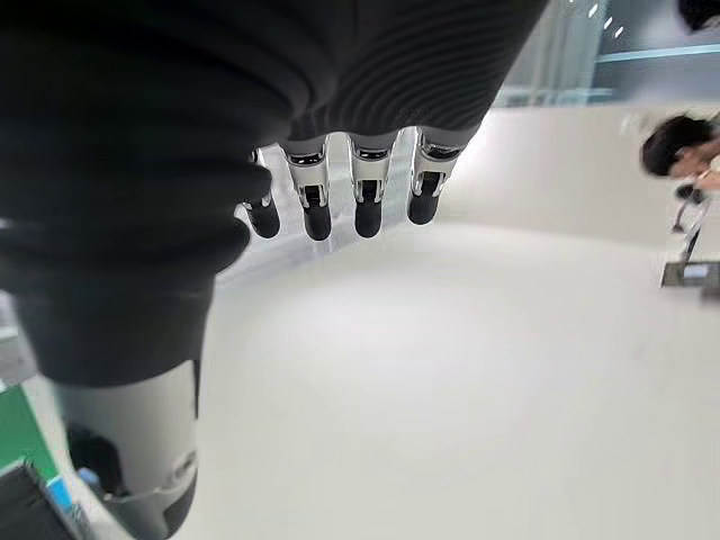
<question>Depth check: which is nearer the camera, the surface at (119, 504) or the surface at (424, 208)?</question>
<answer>The surface at (119, 504).</answer>
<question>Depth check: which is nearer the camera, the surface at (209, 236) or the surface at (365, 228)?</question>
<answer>The surface at (209, 236).</answer>
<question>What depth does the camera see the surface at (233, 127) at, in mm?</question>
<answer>52mm.</answer>
